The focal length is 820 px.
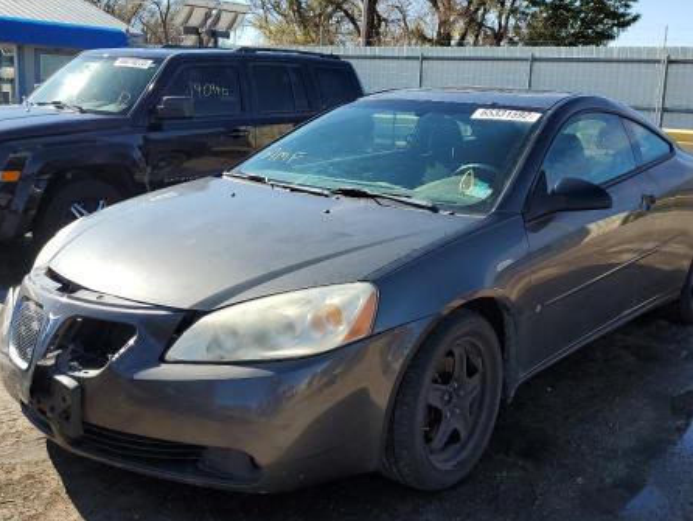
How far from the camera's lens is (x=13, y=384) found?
303cm

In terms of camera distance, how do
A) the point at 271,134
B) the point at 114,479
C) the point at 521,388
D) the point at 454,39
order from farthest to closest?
the point at 454,39 > the point at 271,134 > the point at 521,388 > the point at 114,479

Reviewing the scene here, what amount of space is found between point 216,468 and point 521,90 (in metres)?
2.95

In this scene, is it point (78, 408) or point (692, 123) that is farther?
point (692, 123)

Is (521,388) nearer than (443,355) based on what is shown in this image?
No

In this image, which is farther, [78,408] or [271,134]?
[271,134]

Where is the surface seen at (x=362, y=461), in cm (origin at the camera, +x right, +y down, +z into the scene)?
(6, 70, 287)

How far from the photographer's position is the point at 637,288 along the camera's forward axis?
462 centimetres

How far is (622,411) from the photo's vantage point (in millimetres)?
4099

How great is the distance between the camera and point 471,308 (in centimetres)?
326

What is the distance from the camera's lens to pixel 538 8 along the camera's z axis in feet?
119

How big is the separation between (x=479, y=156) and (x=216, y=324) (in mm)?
1734

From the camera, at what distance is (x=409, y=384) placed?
2.96 metres

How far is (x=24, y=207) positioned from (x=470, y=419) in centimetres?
414

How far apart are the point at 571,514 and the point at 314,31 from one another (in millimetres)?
41017

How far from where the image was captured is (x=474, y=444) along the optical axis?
333 cm

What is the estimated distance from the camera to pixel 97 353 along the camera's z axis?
9.24ft

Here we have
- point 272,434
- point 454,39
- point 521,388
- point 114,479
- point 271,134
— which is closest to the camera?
point 272,434

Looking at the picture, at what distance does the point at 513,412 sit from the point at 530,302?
0.75 m

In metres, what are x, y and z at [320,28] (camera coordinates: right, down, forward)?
(-1.29, -11.68, 41.26)

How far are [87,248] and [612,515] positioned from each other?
7.50 ft

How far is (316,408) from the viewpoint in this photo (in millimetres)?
2678

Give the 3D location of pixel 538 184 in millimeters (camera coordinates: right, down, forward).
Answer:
(876, -348, 3707)
